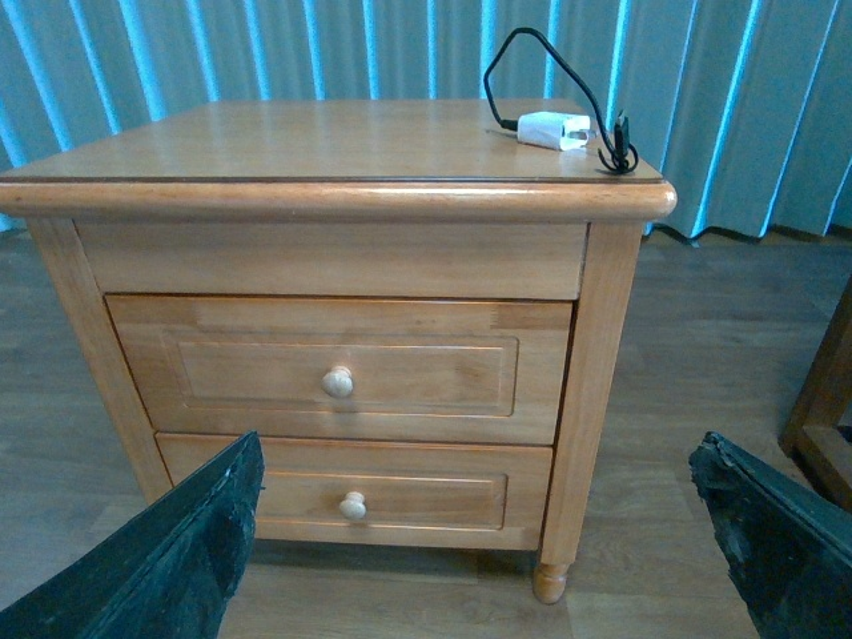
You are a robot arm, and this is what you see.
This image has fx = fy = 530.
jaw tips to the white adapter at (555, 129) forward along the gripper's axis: 0.35 meters.
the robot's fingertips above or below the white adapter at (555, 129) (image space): Below.
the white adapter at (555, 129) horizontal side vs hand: Right.
